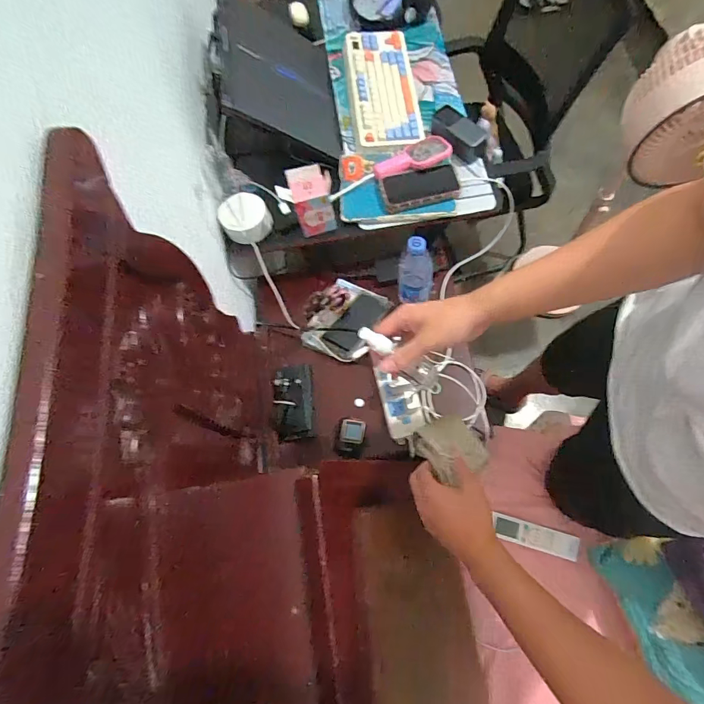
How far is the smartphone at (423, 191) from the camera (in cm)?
83.6
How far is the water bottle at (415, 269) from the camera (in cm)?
84.5
